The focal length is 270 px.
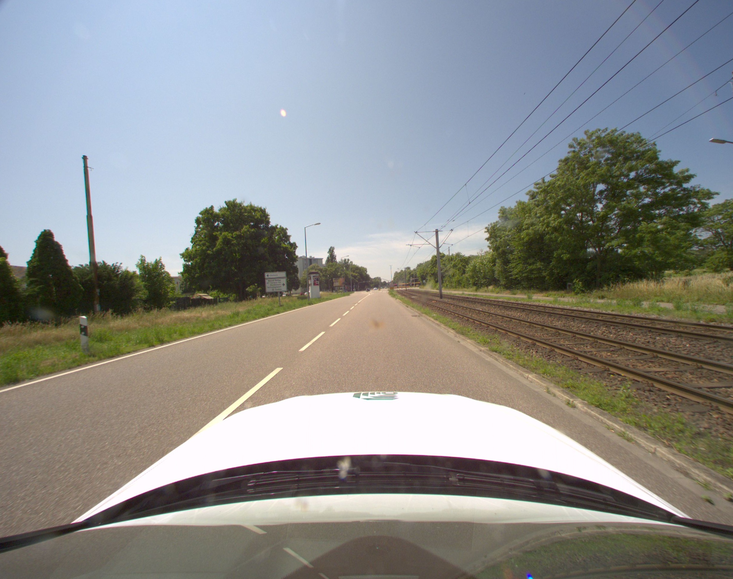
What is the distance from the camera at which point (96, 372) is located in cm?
544

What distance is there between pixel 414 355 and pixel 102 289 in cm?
2164

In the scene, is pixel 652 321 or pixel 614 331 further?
pixel 652 321

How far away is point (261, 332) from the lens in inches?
395

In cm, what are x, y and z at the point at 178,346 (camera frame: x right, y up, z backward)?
(-554, -165, -785)

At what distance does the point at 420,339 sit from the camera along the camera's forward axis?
8137mm

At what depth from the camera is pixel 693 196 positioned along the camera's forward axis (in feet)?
62.4

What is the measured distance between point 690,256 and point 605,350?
266 feet

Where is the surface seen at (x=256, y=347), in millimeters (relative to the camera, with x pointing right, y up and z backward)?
(-3084, -1573, -7358)

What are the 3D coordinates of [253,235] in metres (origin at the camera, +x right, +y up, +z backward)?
(-17.23, 7.59, -40.04)

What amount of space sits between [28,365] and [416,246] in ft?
88.8

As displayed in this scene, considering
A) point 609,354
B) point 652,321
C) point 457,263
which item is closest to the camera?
point 609,354

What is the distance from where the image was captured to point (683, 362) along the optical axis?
480 centimetres

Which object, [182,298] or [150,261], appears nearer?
[150,261]

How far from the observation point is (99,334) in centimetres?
1023

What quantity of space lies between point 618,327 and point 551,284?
22.6 metres

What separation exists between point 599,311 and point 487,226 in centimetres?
2689

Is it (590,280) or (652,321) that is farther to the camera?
(590,280)

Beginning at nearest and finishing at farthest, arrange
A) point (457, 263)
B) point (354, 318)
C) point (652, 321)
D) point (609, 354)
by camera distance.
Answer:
point (609, 354), point (652, 321), point (354, 318), point (457, 263)

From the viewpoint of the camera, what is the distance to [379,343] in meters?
7.52

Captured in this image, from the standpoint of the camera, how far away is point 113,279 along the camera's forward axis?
18473 mm

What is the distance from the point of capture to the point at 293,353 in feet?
21.5

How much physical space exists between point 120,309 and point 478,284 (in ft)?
152
